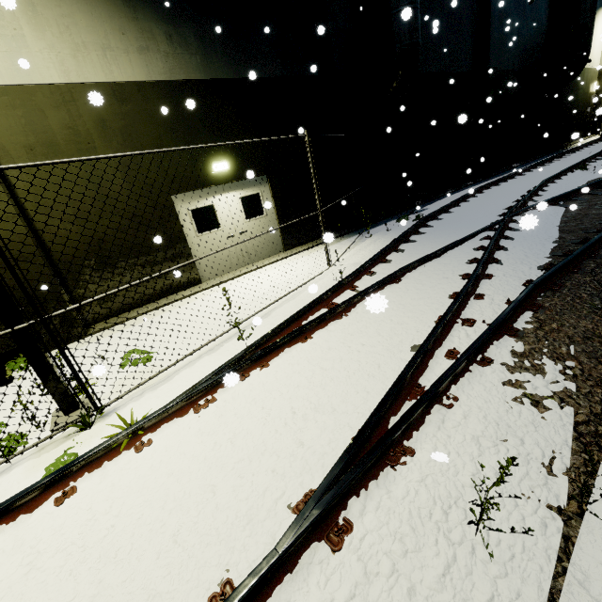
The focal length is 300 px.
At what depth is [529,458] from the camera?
2307 millimetres

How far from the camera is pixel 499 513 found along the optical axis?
202 centimetres

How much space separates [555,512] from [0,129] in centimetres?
968

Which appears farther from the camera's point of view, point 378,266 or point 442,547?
point 378,266

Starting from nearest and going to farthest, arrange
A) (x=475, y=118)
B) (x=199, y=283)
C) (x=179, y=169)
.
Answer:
(x=179, y=169), (x=199, y=283), (x=475, y=118)

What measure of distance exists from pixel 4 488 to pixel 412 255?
7.25 meters

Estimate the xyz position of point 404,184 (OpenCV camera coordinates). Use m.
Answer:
(4.57, -5.10, 13.23)

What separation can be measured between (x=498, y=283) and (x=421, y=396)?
300 cm

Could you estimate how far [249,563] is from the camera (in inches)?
77.3

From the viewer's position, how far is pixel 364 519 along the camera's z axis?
206 cm

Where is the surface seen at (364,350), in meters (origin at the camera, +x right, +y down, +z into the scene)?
(0.82, 0.64, 3.89)

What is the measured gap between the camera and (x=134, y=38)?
676 centimetres

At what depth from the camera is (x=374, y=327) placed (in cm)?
431

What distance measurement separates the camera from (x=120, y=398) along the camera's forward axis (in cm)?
420

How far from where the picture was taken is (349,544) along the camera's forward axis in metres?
1.94

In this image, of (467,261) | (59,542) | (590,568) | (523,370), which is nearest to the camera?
(590,568)

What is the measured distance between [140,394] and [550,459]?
4591 mm

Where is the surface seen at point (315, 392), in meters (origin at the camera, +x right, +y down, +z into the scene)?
(0.16, 1.02, 3.35)

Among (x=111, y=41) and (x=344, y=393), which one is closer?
(x=344, y=393)

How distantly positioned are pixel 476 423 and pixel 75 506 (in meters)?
3.56

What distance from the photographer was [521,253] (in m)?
5.61

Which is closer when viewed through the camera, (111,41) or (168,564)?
(168,564)

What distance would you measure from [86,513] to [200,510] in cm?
106
